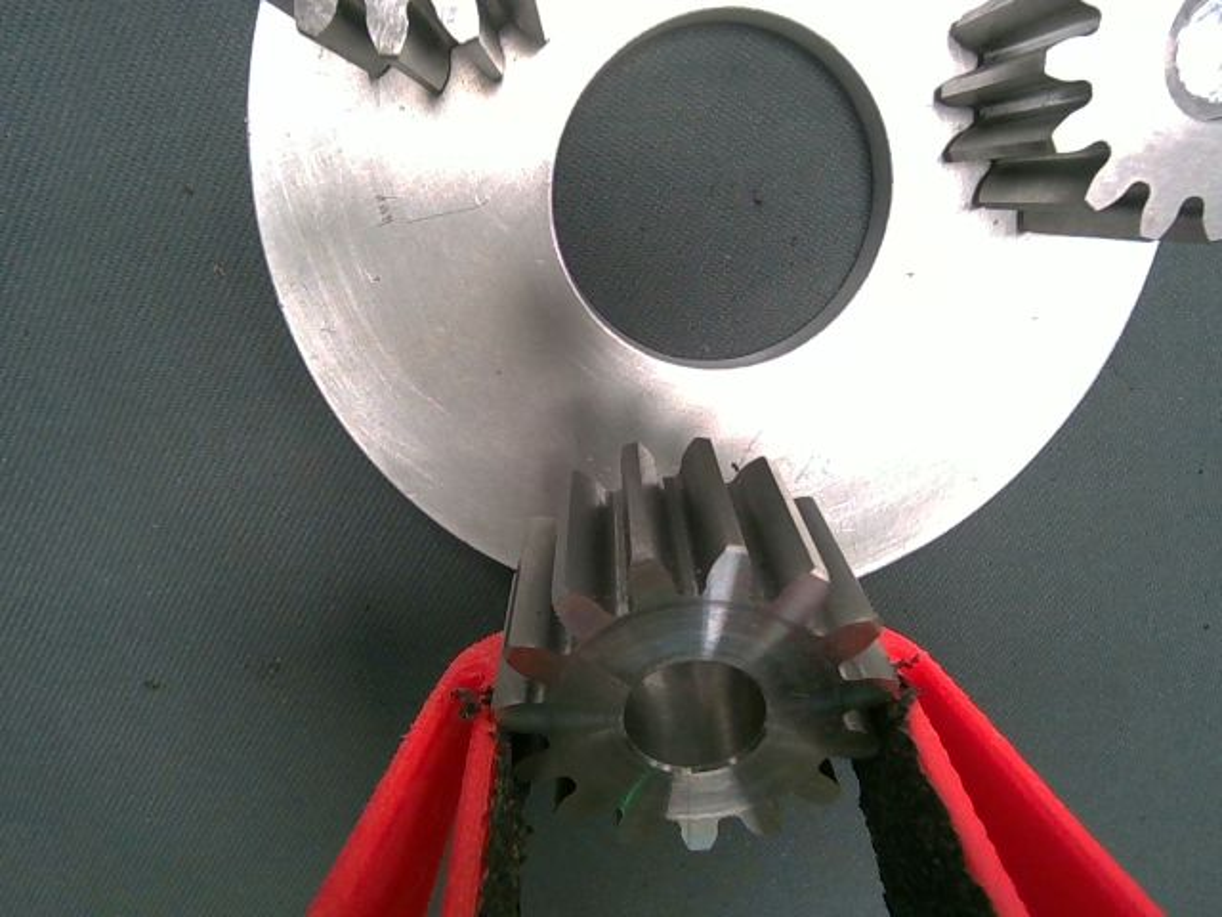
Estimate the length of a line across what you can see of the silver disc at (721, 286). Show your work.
Real size ≈ 14.0 cm
Edge pixels: (277, 286), (1140, 286)
Size in the image = 1140 - 277 = 863 px
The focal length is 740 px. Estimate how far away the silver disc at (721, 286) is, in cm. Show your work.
Distance = focal length · real size / size in the image = 740 · 14.0 / 863 = 12.0 cm
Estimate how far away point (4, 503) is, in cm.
13.4
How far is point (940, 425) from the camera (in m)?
0.13
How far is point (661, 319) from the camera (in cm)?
12.6
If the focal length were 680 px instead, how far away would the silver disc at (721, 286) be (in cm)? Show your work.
Distance = focal length · real size / size in the image = 680 · 14.0 / 863 = 11.0 cm
